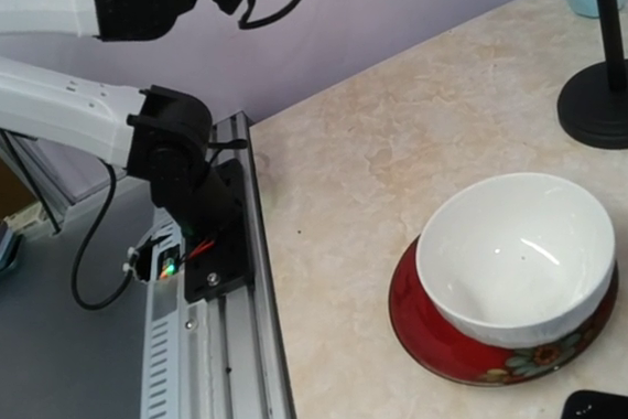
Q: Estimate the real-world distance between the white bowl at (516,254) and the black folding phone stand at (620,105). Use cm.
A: About 18.1cm, straight-line.
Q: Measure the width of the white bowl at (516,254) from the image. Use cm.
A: I'd estimate 11.6cm.
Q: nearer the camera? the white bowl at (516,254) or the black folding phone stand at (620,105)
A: Should be the white bowl.
